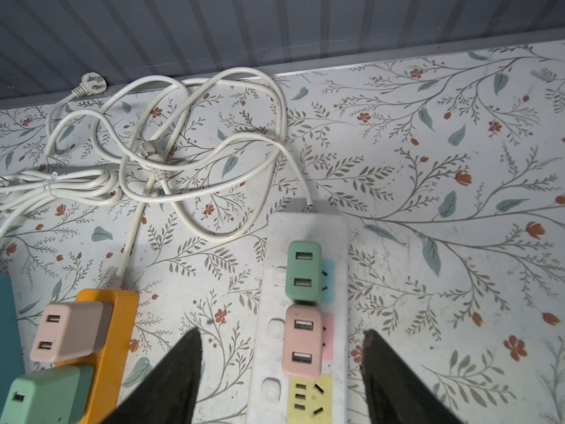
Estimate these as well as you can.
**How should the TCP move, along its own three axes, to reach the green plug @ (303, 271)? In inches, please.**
right: 0.7 inches; down: 1.2 inches; forward: 2.9 inches

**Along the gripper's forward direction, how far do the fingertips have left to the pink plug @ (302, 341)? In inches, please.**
1.6 inches

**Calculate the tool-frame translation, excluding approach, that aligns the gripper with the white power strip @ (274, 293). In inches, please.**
left: 0.2 inches; down: 3.0 inches

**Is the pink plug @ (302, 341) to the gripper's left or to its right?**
right

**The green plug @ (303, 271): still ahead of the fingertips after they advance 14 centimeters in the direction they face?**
no

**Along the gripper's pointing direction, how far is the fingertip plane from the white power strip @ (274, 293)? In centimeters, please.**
9.8 centimeters

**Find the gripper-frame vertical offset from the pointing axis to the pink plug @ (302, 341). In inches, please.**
down: 2.3 inches

